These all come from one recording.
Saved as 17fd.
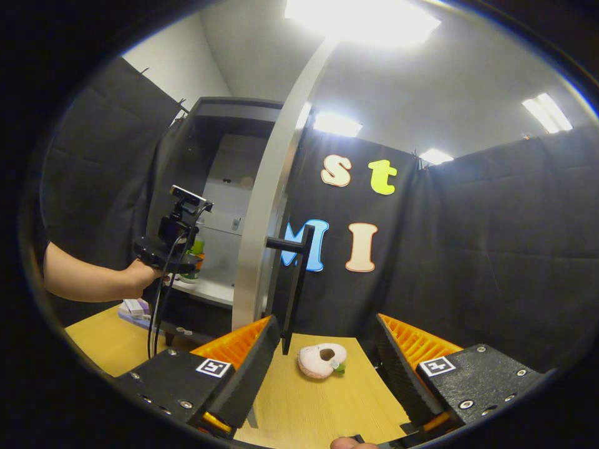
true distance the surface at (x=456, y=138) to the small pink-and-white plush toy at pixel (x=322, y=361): 299.6 cm
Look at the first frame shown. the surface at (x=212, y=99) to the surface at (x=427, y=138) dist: 273.5 cm
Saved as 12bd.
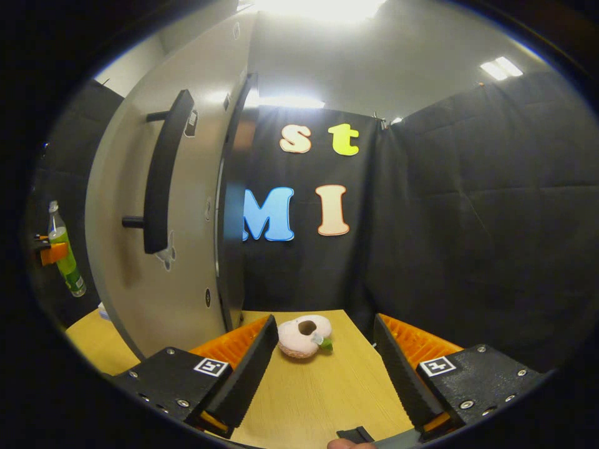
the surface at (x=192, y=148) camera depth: 22.3 cm
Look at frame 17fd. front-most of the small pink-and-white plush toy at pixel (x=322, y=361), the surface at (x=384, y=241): The small pink-and-white plush toy at pixel (x=322, y=361)
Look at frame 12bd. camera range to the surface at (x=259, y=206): 87.0 cm
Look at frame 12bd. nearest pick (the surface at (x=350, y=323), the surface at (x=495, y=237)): The surface at (x=495, y=237)
